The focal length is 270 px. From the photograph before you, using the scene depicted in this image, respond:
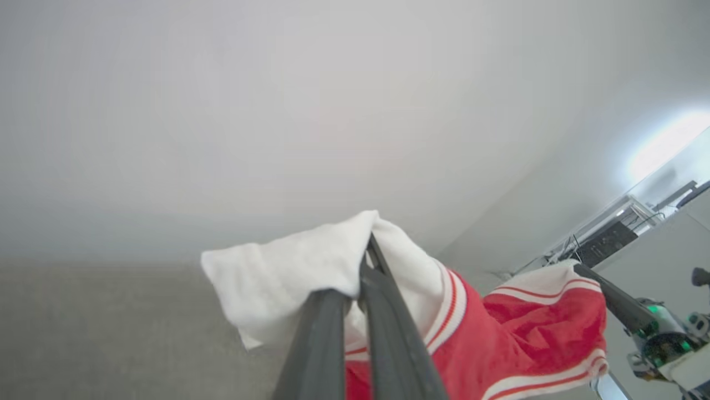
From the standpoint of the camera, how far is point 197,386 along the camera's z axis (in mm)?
214

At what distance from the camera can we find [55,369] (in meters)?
0.178

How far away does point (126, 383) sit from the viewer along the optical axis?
193 mm

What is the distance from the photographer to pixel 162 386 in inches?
7.97

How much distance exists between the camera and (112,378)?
0.191 m

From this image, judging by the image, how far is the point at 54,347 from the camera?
186 mm
